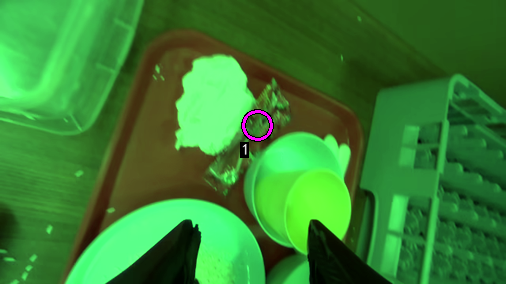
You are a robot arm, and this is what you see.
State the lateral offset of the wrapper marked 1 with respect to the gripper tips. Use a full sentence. For the fingers to line up with the wrapper marked 1, the hand should shift 0.5 cm right.
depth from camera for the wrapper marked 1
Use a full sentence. The z-distance from the camera to the wrapper marked 1 is 28.6 cm.
